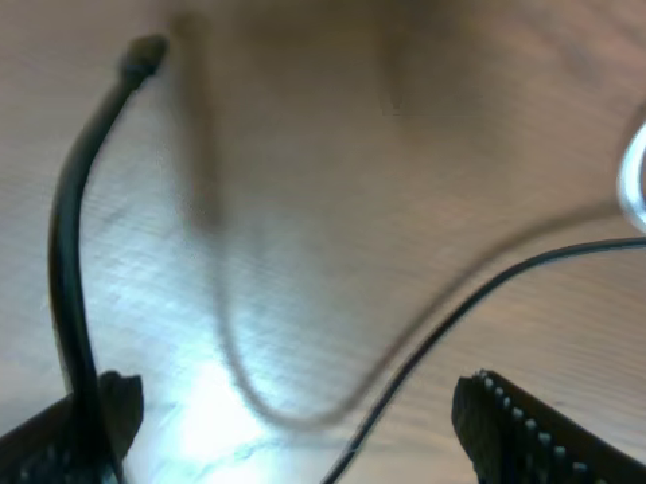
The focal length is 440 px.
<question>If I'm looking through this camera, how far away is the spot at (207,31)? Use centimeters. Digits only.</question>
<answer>14.9</answer>
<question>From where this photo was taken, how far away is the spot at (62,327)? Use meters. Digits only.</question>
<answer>0.167</answer>
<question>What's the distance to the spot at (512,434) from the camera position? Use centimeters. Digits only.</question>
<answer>7.9</answer>
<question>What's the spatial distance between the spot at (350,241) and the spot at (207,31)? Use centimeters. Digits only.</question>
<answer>9.4</answer>
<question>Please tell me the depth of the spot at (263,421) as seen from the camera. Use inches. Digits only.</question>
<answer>7.7</answer>
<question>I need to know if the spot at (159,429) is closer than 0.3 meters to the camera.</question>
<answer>yes</answer>
